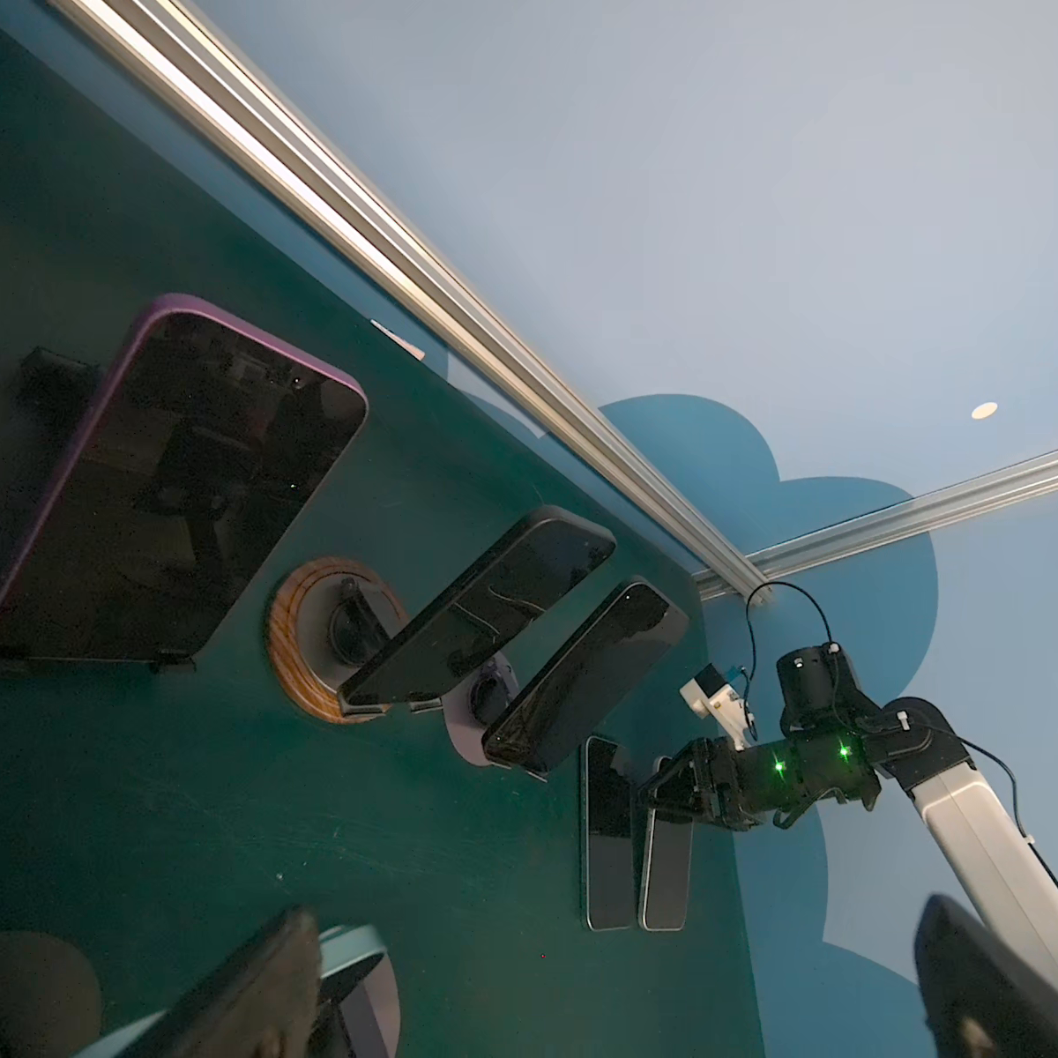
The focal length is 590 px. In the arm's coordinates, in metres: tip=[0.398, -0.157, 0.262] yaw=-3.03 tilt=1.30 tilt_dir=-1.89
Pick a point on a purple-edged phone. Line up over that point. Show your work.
Purple-edged phone: pixel (215, 428)
Where the gripper would land: (8, 986)
Offset right in the image ≈ -0.048 m, after correcting for the viewing angle (in raw pixels, the point is right of the landing spot)
Offset up in the image ≈ 0.136 m
Image right, in the arm's axes = (cos(yaw), sin(yaw)) = (cos(-3.03), sin(-3.03)) = (-0.994, -0.111)
Image up, in the arm's axes = (-sin(yaw), cos(yaw)) = (0.111, -0.994)
Move = offset right × image right + offset up × image up = -0.048 × (-0.994, -0.111) + 0.136 × (0.111, -0.994) = (0.063, -0.130) m
New position = tip + move = (0.398, -0.157) + (0.063, -0.130) = (0.461, -0.287) m
Length of the move = √(0.063² + (-0.130)²) = 0.144 m
Lined up to begin with (within 0.02 m)? 0.144 ≥ 0.02, so no
